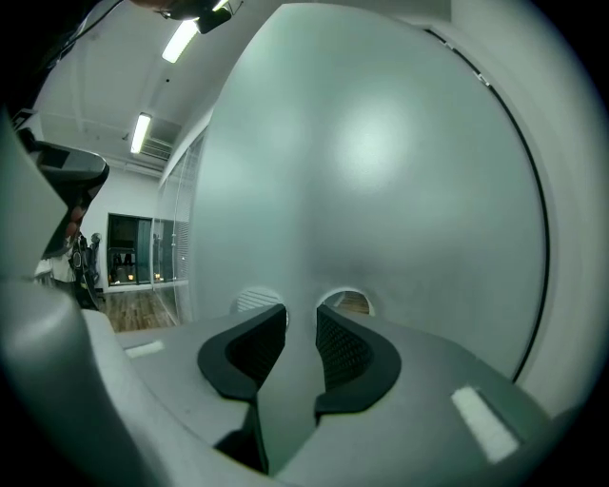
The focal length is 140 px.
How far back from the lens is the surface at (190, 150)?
4 ft
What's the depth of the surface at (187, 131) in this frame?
5 ft
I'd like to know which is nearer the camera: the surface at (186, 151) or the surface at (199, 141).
The surface at (199, 141)
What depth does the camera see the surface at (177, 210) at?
4 ft
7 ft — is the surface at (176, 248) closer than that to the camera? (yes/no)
Yes
